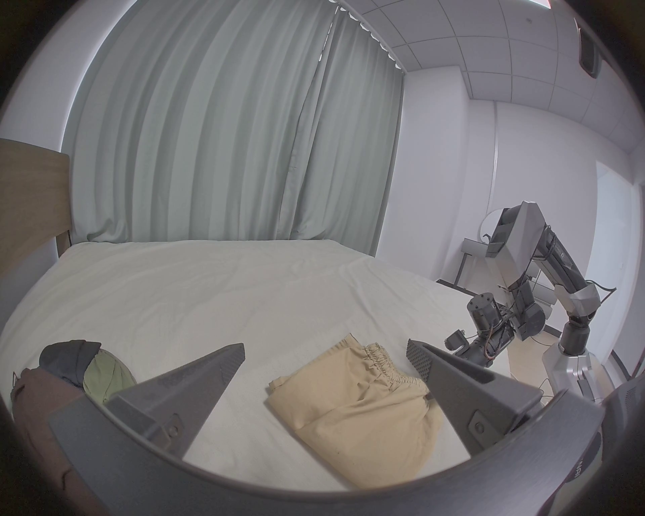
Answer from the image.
Measured from the camera, is the spot at pixel (409, 379) farther than the spot at pixel (397, 189)? Write 1 for yes and 0 for no. -> 0
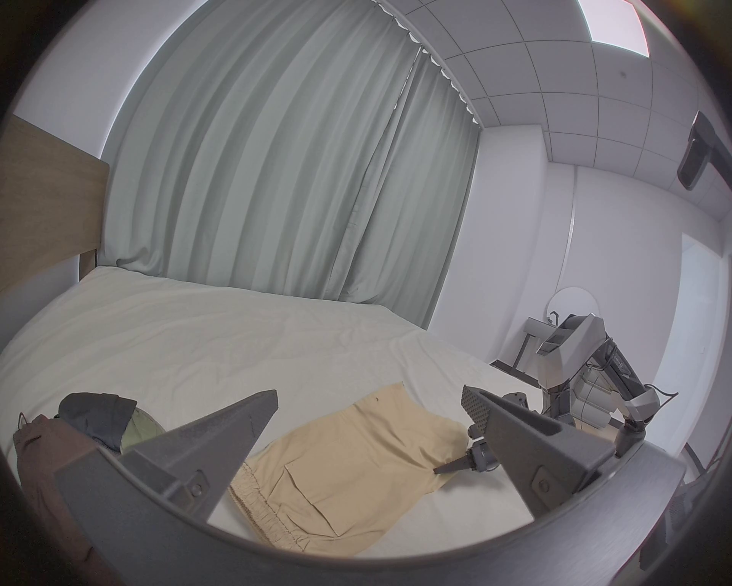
Measured from the camera, is the spot at pixel (194, 270) farther than the spot at pixel (225, 401)? Write 1 for yes and 0 for no. -> 1
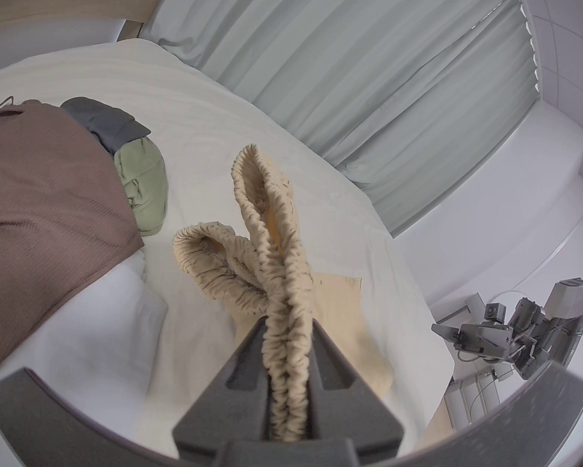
Measured from the camera, is the spot at pixel (410, 107) farther than the spot at pixel (180, 208)? Write 1 for yes and 0 for no. -> 1
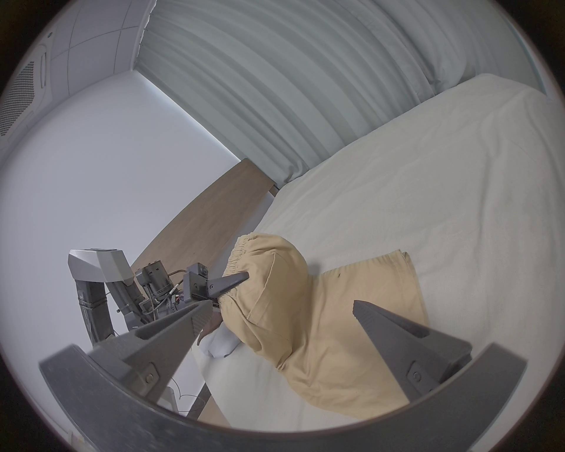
Measured from the camera, is the spot at pixel (378, 101) farther than the spot at pixel (228, 133)? Write 1 for yes and 0 for no. -> 0
